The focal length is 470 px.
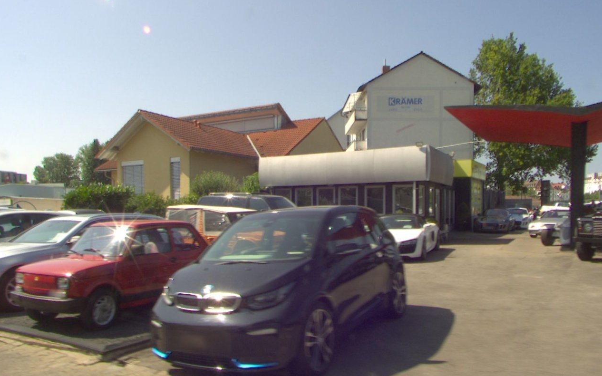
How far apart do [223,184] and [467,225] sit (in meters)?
15.4

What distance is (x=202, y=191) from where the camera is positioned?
66.9 ft

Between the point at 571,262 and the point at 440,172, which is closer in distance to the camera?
the point at 571,262

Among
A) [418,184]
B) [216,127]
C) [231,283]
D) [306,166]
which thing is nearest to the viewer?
[231,283]

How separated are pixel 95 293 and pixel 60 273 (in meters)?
0.46

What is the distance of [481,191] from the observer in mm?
31678

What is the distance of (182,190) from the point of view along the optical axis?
2550cm

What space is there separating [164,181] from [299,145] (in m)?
8.93

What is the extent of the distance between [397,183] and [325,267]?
1429cm

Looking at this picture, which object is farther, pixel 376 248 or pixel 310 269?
pixel 376 248

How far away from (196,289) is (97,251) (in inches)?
133

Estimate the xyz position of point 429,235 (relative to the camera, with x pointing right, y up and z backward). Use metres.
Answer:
(3.81, -1.35, -13.86)

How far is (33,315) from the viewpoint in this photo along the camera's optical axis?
6103 mm

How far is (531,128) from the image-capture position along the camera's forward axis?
1607 centimetres

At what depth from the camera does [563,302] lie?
754 cm

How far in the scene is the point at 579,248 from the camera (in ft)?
39.7

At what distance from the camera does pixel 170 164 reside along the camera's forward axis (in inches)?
1026

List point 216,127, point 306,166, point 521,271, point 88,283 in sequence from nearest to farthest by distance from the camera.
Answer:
point 88,283, point 521,271, point 306,166, point 216,127

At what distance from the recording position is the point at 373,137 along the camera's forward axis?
44.7 meters

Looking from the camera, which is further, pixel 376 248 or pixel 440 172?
pixel 440 172

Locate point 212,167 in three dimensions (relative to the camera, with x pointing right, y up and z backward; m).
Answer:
(-5.08, 1.12, -26.85)

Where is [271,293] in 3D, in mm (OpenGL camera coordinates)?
(-263, -895, -4084)

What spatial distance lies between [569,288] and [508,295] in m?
1.58
